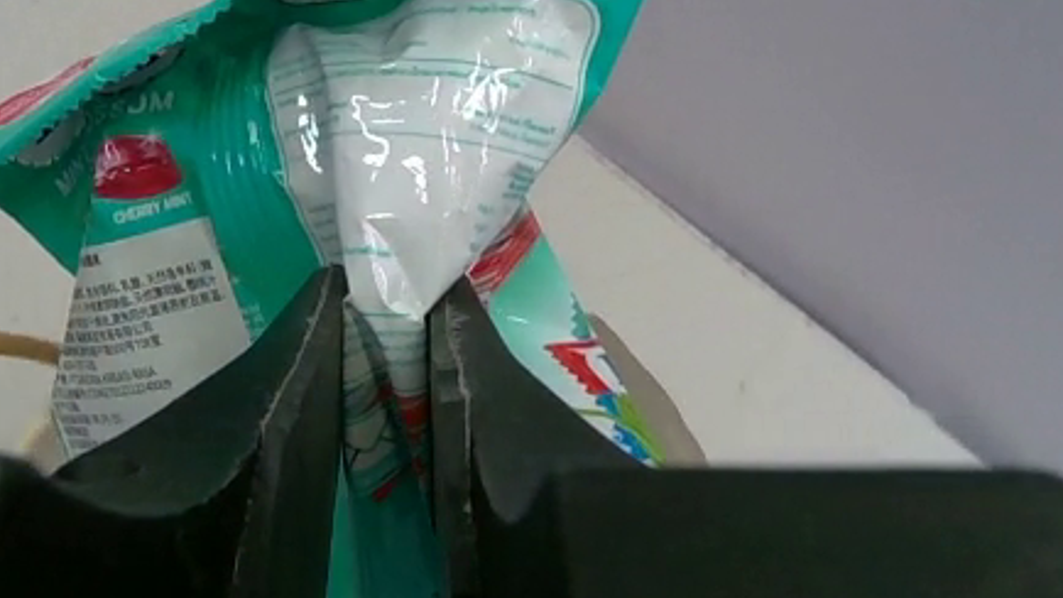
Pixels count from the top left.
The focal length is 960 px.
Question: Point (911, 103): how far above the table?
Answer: Approximately 7.1 inches

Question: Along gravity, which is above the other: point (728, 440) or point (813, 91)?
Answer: Point (813, 91)

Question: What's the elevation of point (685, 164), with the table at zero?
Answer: Approximately 1.5 inches

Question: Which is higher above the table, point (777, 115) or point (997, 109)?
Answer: Point (997, 109)

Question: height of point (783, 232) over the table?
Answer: Approximately 1.7 inches

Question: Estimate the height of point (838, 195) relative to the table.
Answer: Approximately 3.8 inches

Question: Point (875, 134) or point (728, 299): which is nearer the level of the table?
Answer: Point (728, 299)

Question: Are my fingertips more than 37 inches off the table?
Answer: No

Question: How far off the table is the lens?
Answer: Approximately 20.4 inches

